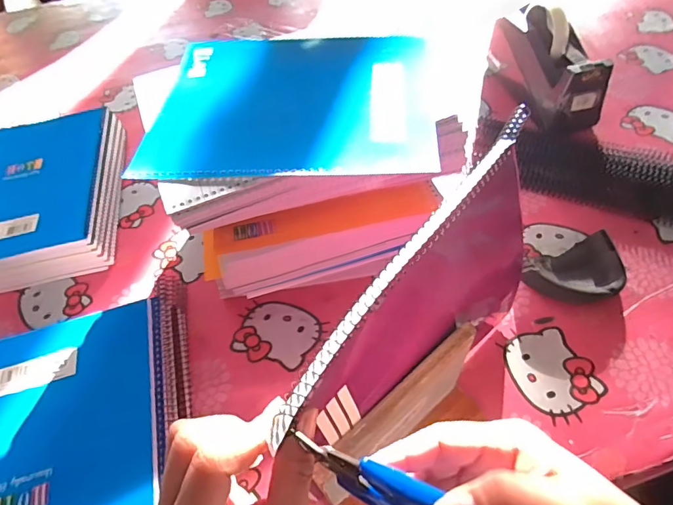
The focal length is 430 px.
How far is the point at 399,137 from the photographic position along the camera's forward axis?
347 millimetres

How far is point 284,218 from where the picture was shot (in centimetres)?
38.9

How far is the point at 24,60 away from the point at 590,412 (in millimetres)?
1090

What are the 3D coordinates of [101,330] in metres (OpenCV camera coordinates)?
(-0.221, 0.073, 0.405)

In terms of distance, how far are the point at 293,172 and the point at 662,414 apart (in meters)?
0.378

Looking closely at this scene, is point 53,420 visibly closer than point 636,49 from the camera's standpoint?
Yes

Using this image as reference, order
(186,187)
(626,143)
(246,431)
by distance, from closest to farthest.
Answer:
(246,431), (186,187), (626,143)

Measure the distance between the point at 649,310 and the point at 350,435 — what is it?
34.4 centimetres

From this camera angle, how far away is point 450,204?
26.8cm

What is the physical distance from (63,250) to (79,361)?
16.3 cm

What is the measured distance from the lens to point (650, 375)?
0.396 m

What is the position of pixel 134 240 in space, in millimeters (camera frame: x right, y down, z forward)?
(-253, -15, 539)

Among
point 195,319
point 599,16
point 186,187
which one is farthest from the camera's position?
point 599,16

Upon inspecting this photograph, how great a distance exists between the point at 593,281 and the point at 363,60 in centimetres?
32.0

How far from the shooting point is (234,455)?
0.186 m

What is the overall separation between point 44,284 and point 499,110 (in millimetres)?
641

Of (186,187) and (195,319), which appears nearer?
(186,187)

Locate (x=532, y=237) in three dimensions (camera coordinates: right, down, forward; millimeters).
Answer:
(225, -18, 493)

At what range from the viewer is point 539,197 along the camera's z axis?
53.1 centimetres

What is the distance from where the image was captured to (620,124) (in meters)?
0.588

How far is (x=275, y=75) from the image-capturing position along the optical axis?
41.6cm

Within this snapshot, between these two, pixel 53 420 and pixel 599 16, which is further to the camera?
pixel 599 16

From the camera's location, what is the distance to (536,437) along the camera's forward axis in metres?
0.205
